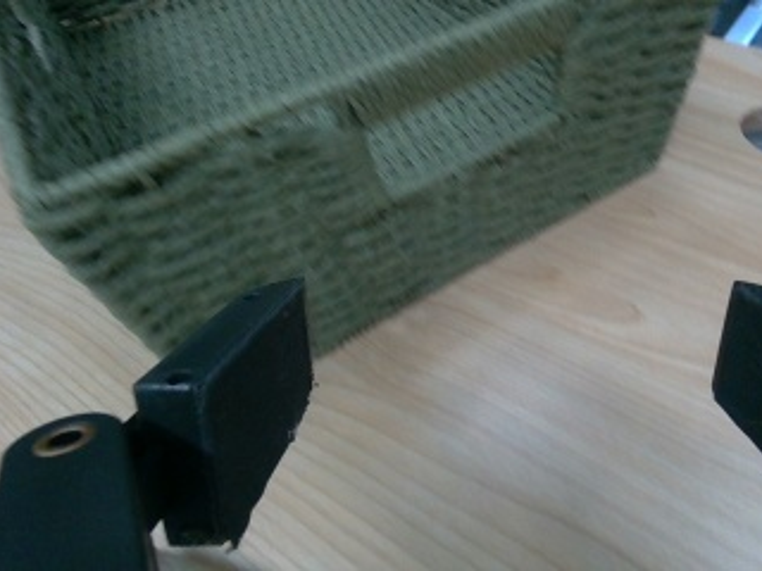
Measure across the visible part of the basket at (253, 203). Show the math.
True size ≈ 25.5 cm
Edge pixels: (10, 178), (636, 178)
Size in the image = 636 - 10 = 626 px
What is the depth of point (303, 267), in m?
0.186
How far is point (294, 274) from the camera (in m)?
0.186
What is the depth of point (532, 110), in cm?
32.0
